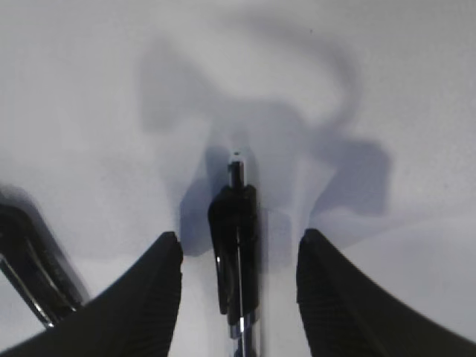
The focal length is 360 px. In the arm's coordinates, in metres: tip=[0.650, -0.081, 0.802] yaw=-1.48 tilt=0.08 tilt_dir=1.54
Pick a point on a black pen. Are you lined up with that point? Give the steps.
Black pen: at (233, 208)
Going straight down, the gripper lands at: (235, 240)
Offset right in the image: about -0.001 m
Offset up in the image: about 0.013 m
Image right, in the arm's axes = (cos(yaw), sin(yaw)) = (cos(-1.48), sin(-1.48)) = (0.091, -0.996)
Image up, in the arm's axes = (-sin(yaw), cos(yaw)) = (0.996, 0.091)
Move = offset right * image right + offset up * image up = -0.001 * (0.091, -0.996) + 0.013 * (0.996, 0.091) = (0.013, 0.002) m
Goal = tip + move = (0.650, -0.081) + (0.013, 0.002) = (0.663, -0.079) m
Length of the move = sqrt(0.013^2 + 0.002^2) = 0.013 m
Lined up (within 0.02 m)? 0.013 < 0.02, so yes
